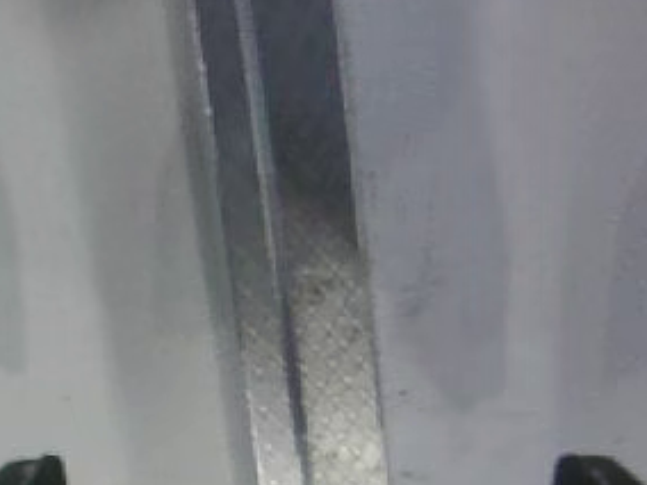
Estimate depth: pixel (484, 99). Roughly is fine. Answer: Close to 14 centimeters.
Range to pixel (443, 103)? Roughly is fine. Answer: Estimated at 13 centimeters.
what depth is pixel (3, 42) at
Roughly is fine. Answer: 13 centimeters or so.
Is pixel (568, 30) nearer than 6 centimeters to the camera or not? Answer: nope
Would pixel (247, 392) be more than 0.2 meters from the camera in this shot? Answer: nope
